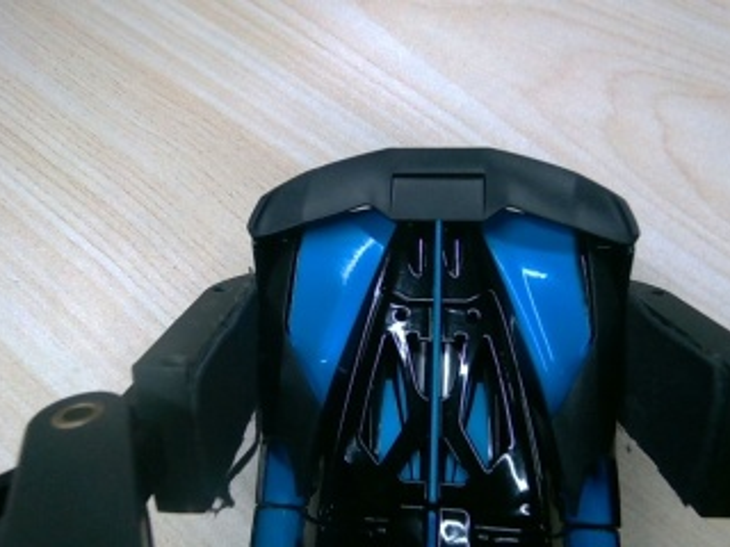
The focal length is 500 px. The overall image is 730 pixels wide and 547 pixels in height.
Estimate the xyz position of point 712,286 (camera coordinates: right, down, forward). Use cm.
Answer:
(8.1, 0.3, 11.1)

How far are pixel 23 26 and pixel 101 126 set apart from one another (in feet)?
0.160

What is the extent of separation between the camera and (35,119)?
0.483ft

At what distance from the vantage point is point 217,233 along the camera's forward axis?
0.130m

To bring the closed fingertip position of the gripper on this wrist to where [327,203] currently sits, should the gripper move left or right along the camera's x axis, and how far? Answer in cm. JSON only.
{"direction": "left", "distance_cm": 2.0}

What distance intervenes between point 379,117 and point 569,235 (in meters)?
0.073

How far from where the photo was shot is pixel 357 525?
0.076 metres

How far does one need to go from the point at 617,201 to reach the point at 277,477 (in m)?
0.069

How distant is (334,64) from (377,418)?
10.4cm

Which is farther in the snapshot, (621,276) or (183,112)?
(183,112)

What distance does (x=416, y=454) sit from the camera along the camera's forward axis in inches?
2.99

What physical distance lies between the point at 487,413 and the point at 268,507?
37mm

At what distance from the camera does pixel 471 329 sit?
0.078 metres

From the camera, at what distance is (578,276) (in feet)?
0.250

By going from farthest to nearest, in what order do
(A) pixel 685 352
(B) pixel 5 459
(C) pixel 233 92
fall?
1. (C) pixel 233 92
2. (B) pixel 5 459
3. (A) pixel 685 352

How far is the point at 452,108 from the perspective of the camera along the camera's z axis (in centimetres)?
13.2

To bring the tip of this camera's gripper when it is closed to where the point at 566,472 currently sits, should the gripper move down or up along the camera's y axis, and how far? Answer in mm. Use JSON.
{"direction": "down", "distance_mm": 23}

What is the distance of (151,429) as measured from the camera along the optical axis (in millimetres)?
64

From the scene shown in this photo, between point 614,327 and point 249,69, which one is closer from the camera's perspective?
point 614,327

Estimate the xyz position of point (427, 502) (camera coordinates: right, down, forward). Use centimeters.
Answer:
(1.0, 3.5, 7.5)

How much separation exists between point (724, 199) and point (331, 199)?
0.100m

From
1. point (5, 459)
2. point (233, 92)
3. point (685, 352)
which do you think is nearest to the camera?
point (685, 352)

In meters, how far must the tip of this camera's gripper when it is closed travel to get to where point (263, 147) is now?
0.063

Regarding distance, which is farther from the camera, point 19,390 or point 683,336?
point 19,390

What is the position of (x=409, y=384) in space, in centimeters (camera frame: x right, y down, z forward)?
(0.7, 1.7, 7.7)

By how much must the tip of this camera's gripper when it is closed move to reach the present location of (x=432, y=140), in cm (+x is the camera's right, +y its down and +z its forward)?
(0.4, -4.2, 1.8)

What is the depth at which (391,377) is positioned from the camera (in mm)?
78
